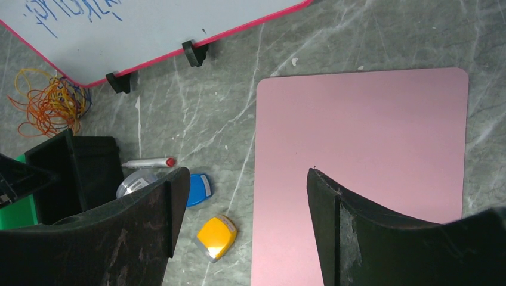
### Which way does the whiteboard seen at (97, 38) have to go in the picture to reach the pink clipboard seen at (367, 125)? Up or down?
Down

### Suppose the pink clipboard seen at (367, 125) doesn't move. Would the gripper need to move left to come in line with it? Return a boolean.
False

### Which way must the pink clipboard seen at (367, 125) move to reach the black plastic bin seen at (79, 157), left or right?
Left

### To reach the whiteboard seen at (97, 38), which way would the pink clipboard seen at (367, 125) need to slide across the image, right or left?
Left

